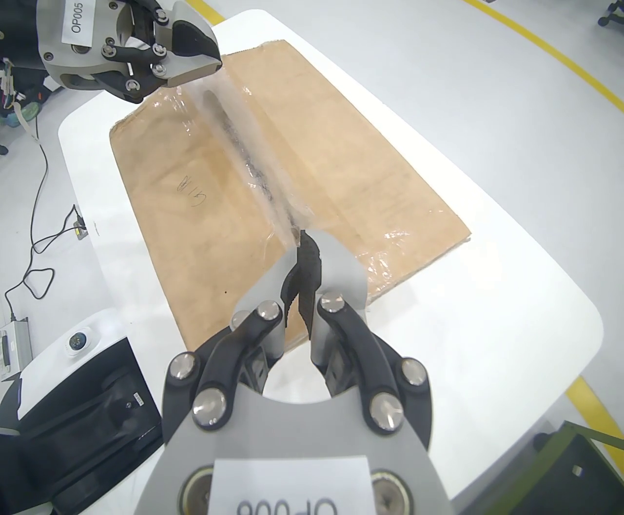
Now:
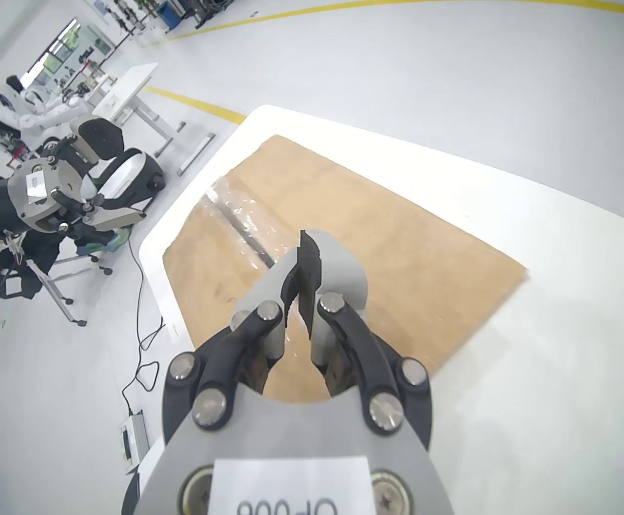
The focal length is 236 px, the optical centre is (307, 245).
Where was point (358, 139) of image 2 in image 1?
[350, 90]
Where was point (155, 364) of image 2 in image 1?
[50, 270]
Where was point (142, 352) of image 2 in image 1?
[35, 255]
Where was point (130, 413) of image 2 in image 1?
[13, 319]
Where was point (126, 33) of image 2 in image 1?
out of view
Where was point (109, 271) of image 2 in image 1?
[4, 150]
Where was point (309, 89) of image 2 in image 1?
[303, 20]
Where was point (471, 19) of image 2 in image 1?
[475, 27]
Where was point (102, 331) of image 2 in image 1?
out of view
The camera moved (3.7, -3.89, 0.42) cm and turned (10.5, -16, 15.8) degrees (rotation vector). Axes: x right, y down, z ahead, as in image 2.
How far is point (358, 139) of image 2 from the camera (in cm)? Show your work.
Match in image 1: (350, 90)
Lens distortion: small
Corrected for the turn = (350, 90) rotated by (-10.5, 16, -15.8) degrees = (376, 124)
Shift in x = 376 − 358 = 18 px
Pixels from centre = 376 − 307 = 69 px
Depth = (focal length × move right − pixels from centre × move ahead) / shift = (236 × 3.7 − 69 × 0.42) / 18 = (873.2 − 28.98) / 18 = 844.22 / 18 = 46.9 cm
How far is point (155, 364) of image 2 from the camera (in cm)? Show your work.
Match in image 1: (50, 270)
Lens distortion: too large to triangulate
Depth ≈ 126.4 cm
